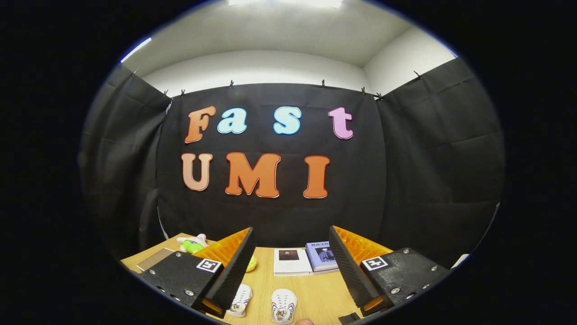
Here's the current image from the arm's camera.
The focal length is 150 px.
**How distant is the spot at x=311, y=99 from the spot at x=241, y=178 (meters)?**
0.786 m

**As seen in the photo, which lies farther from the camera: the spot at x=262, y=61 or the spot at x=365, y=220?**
The spot at x=262, y=61

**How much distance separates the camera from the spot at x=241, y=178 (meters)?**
0.877 m

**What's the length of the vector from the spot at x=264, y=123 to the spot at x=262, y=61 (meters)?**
1.263 m

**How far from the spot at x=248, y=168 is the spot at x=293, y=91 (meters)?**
0.716 m

